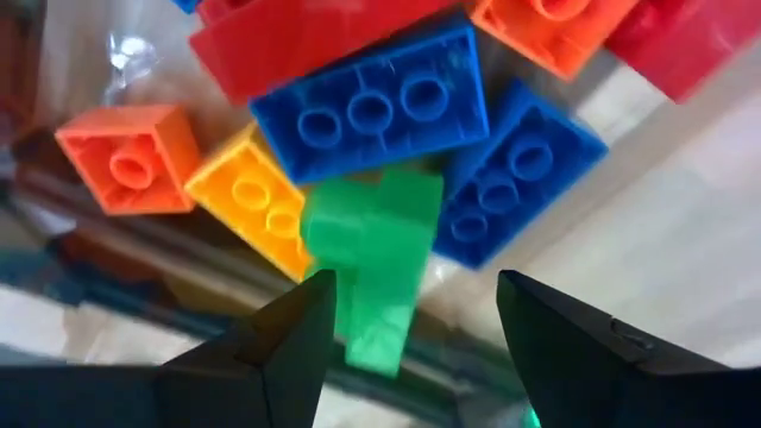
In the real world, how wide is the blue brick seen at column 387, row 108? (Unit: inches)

roughly 1.2 in

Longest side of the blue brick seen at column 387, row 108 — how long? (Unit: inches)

roughly 2.5 in

